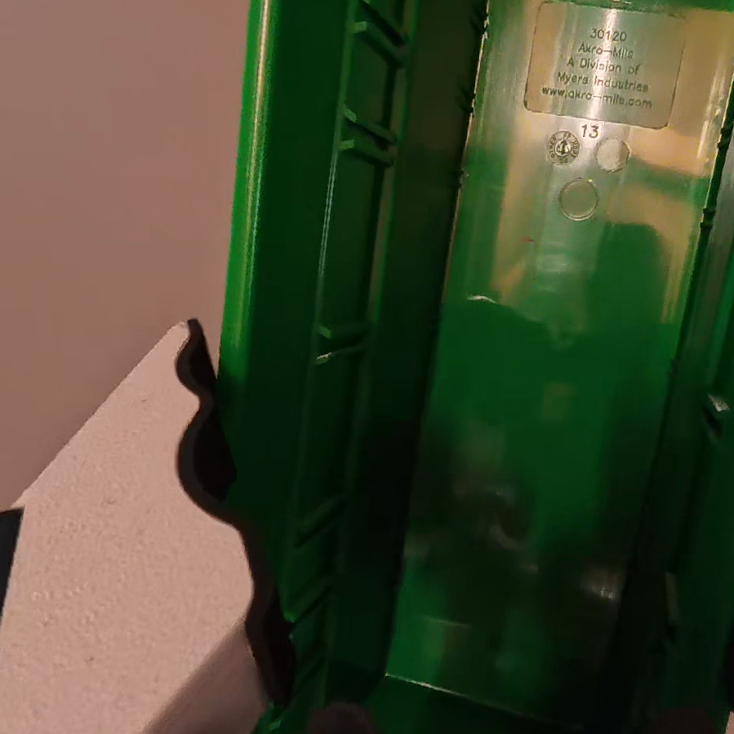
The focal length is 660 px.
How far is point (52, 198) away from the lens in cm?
39.4

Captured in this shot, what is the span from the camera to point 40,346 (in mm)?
413

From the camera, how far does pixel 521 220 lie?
0.19 metres

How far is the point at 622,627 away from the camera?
0.19m

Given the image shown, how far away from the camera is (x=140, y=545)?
8.4 centimetres

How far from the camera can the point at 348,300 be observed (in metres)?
0.16

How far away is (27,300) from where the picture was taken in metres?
0.41

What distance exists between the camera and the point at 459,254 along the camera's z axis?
202 millimetres

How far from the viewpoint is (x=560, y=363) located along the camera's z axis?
7.60 inches
